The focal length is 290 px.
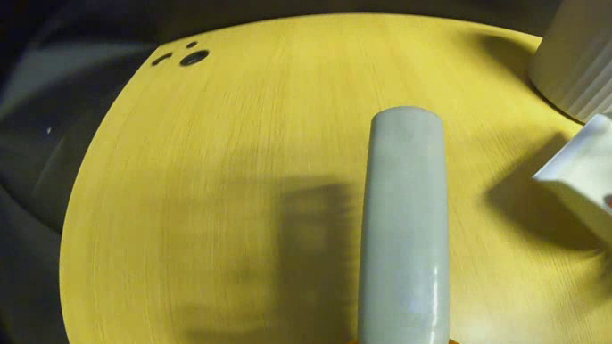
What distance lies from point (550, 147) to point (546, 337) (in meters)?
0.200

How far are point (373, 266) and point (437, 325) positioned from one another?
0.037 m

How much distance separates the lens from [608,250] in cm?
12.7

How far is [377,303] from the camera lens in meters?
0.094

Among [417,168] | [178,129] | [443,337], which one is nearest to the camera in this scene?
[443,337]

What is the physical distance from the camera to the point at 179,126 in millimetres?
254

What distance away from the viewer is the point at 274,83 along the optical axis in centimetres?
27.2

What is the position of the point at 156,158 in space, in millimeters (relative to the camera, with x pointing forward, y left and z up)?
(235, 138, 19)

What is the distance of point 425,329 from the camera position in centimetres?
8.2

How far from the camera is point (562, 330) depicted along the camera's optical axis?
0.343 feet

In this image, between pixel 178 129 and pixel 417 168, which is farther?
pixel 178 129

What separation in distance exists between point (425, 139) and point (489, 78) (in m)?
0.223

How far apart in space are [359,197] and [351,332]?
0.327 feet

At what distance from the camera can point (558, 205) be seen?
0.162m

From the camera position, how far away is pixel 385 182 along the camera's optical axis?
0.393ft

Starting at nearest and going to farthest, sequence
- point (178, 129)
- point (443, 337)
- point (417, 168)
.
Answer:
1. point (443, 337)
2. point (417, 168)
3. point (178, 129)

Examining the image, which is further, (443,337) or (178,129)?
(178,129)

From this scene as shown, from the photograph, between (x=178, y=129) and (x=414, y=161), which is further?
(x=178, y=129)

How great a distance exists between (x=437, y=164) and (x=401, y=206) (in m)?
0.031

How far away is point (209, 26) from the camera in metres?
0.369

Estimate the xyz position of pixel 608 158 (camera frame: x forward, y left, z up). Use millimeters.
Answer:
(165, -293, 33)

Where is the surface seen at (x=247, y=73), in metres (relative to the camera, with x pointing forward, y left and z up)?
(0.288, 0.069, 0.118)

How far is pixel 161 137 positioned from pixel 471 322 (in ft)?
0.985
